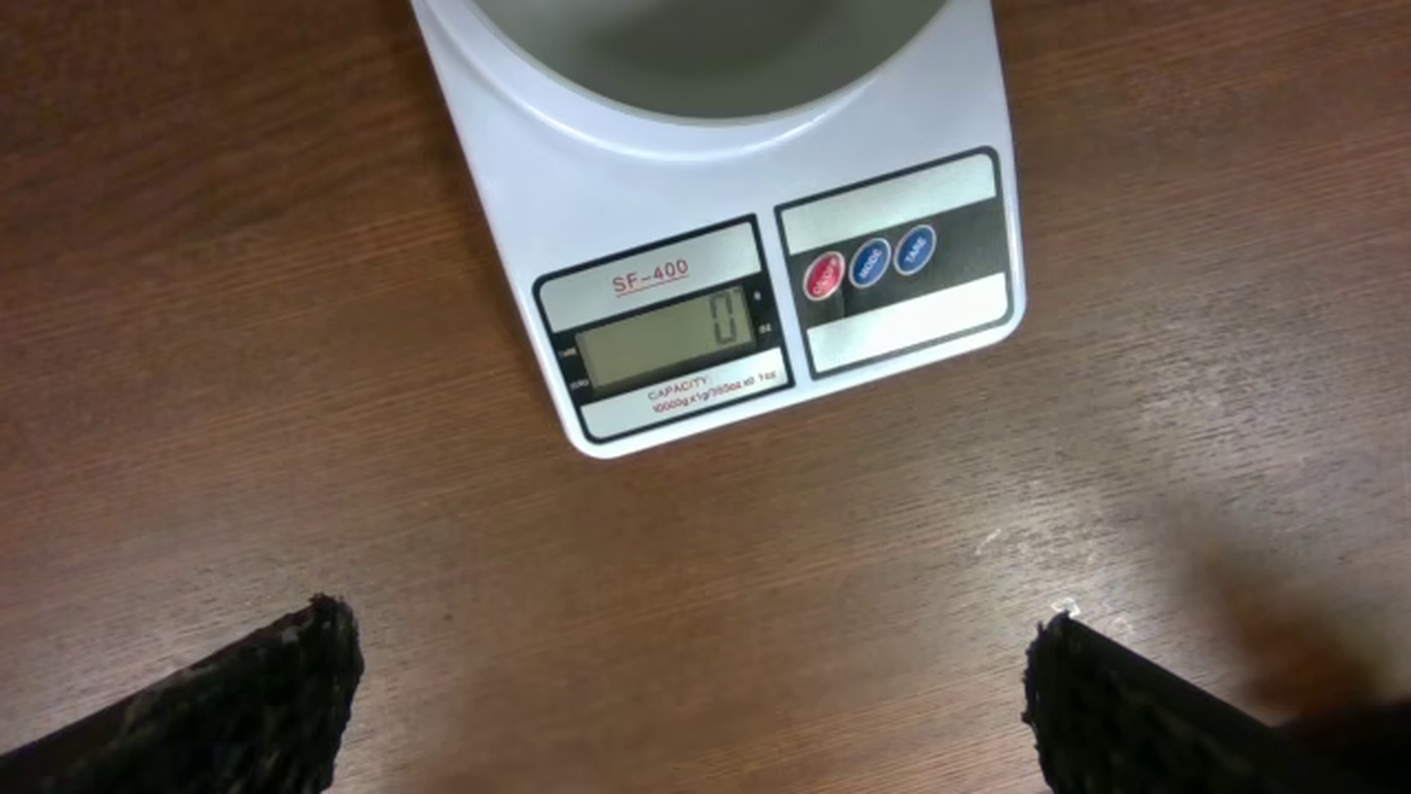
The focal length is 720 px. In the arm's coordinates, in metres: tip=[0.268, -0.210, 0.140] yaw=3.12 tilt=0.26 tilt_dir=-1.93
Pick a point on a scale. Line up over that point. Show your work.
Scale: pixel (741, 153)
Going straight down, the gripper lands at: (666, 417)
Offset right in the image ≈ 0.021 m
Offset up in the image ≈ 0.078 m
Image right, in the arm's axes = (cos(yaw), sin(yaw)) = (cos(3.12), sin(3.12)) = (-1.000, 0.022)
Image up, in the arm's axes = (-sin(yaw), cos(yaw)) = (-0.022, -1.000)
Move = offset right · image right + offset up · image up = 0.021 · (-1.000, 0.022) + 0.078 · (-0.022, -1.000) = (-0.023, -0.078) m
Goal = tip + move = (0.268, -0.210) + (-0.023, -0.078) = (0.245, -0.288) m
Length of the move = √((-0.023)² + (-0.078)²) = 0.081 m
Lined up to begin with (within 0.02 m)? 0.081 ≥ 0.02, so no
